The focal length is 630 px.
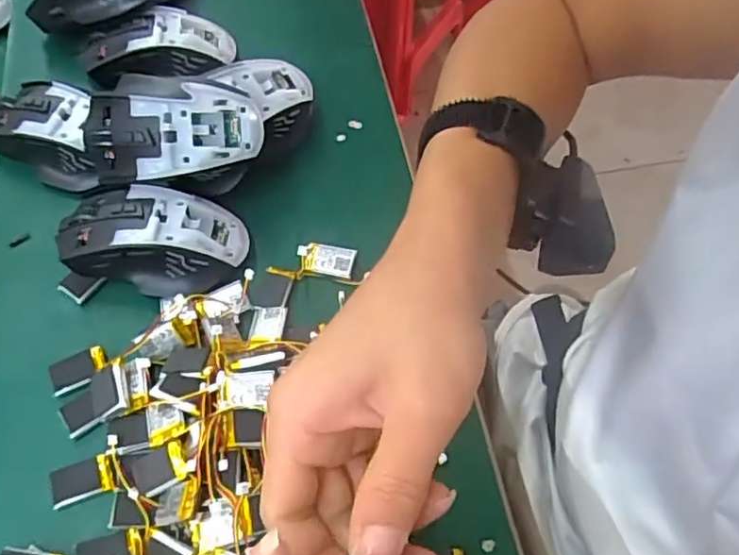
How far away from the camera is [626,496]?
1.274 ft

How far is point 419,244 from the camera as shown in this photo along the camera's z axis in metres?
0.241

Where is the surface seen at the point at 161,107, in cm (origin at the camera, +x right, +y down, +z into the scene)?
(-12.8, -10.5, 37.7)

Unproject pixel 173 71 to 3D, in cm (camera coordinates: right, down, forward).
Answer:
(-15.1, -15.8, 46.9)

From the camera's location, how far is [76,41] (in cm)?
47.7

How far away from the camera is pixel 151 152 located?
38.1 centimetres

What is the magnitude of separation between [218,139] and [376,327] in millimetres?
228

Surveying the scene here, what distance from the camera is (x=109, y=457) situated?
34.4 centimetres

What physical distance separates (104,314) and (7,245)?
0.090 meters

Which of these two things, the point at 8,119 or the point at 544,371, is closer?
the point at 8,119

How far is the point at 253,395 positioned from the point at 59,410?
11.5cm

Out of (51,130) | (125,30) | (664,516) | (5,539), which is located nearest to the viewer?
(5,539)

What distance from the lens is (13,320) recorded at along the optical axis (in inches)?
15.27

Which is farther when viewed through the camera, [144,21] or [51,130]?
[144,21]

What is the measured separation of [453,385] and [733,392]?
192mm

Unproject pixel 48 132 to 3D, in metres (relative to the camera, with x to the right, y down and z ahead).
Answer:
(-0.219, -0.099, 0.412)

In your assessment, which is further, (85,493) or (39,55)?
(39,55)

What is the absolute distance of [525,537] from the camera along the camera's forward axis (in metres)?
0.435

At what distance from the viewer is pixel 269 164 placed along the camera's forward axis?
43.8cm

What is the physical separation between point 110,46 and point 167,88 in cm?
12.8

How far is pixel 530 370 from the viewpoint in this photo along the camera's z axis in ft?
1.633

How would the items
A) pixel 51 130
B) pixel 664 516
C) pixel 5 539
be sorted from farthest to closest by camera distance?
pixel 51 130 → pixel 664 516 → pixel 5 539

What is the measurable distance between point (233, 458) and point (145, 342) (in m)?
0.089
